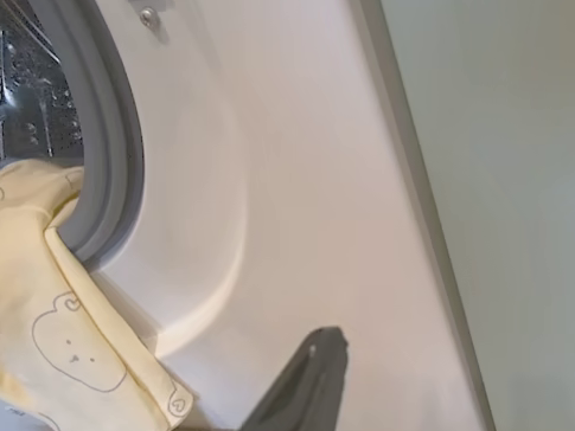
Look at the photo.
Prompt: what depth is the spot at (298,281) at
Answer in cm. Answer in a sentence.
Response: The spot at (298,281) sits 34.8 cm from the camera.

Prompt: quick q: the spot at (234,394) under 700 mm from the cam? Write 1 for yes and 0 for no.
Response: 1

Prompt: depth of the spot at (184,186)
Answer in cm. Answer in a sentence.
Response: The z-distance from the camera to the spot at (184,186) is 36.0 cm.

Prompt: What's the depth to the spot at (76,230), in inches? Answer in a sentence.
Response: The spot at (76,230) is at a depth of 16.5 in.

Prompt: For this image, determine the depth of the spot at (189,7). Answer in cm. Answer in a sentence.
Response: The camera sees the spot at (189,7) at a depth of 28.4 cm.

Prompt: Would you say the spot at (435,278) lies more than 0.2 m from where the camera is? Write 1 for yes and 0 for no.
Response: 1

